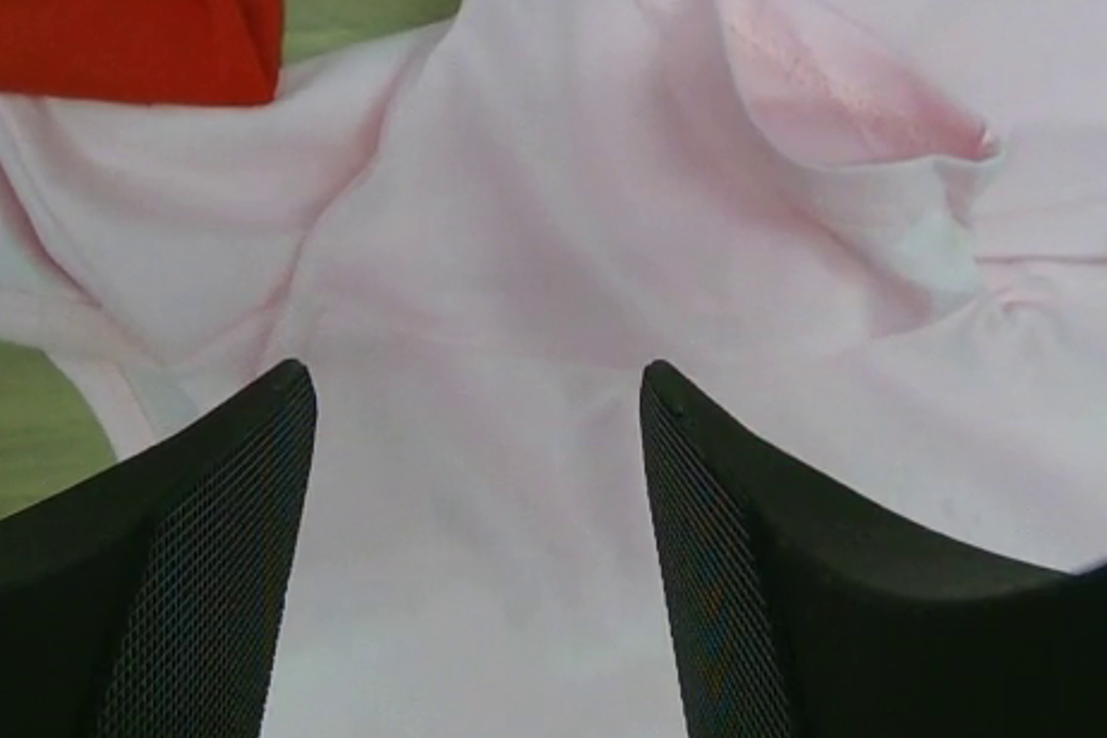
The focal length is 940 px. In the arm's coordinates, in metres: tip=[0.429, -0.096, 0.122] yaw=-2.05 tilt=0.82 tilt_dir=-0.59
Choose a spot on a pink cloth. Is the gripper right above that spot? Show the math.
Pink cloth: at (923, 188)
Spot straight below the gripper: (444, 316)
Offset right in the picture ~ 0.114 m
Offset up in the picture ~ 0.033 m
Picture right, in the arm's axes = (cos(yaw), sin(yaw)) = (cos(-2.05), sin(-2.05)) = (-0.461, -0.887)
Picture up, in the arm's axes = (-sin(yaw), cos(yaw)) = (0.887, -0.461)
Move = offset right * picture right + offset up * picture up = 0.114 * (-0.461, -0.887) + 0.033 * (0.887, -0.461) = (-0.023, -0.116) m
New position = tip + move = (0.429, -0.096) + (-0.023, -0.116) = (0.406, -0.212) m
Distance to move = sqrt((-0.023)**2 + (-0.116)**2) = 0.118 m
Lined up (within 0.02 m)? 0.118 >= 0.02, so no
